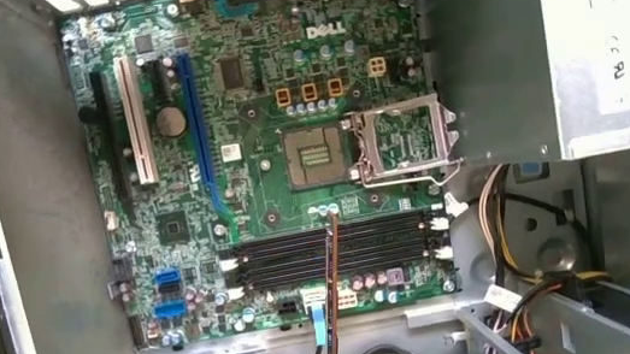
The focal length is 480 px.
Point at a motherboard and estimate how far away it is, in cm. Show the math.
Position in the image: (241, 123)
Edges: (94, 177), (442, 111)
Size in the image = √((442 - 94)² + (177 - 111)²) = 354 px
Real size ≈ 24.5 cm
Depth = focal length × real size / size in the image = 480 × 24.5 / 354 = 33.2 cm
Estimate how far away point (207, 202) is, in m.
0.343
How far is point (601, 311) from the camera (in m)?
0.270
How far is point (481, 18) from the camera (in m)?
0.250
